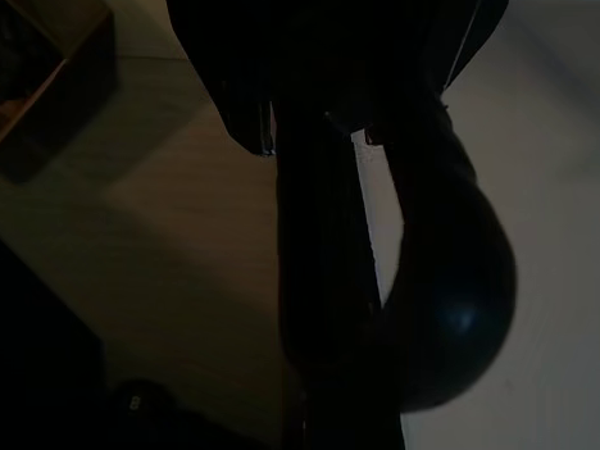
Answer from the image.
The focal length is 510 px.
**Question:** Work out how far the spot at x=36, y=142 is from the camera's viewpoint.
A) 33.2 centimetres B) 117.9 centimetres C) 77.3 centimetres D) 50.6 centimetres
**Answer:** C)

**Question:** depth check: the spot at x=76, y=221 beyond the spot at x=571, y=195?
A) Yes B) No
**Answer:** A)

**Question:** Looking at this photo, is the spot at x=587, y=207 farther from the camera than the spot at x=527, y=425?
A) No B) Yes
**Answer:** B)

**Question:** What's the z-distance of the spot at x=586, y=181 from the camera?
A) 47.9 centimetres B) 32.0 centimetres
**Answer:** B)

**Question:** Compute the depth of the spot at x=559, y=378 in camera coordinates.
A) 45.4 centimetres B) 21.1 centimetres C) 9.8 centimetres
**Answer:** B)

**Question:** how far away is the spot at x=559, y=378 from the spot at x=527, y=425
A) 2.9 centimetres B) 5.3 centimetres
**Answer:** A)

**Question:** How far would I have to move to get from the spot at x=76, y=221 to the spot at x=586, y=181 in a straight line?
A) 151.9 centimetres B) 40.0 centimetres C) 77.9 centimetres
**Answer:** C)

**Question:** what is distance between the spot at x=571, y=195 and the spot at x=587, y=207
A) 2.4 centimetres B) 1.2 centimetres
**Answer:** B)

